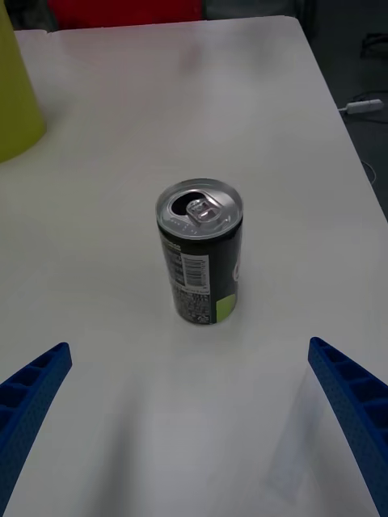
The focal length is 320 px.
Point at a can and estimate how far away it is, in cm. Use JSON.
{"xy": [200, 232], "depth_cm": 17.7}
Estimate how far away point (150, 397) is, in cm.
21.6
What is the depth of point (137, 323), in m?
0.25
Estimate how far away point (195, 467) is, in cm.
18.8
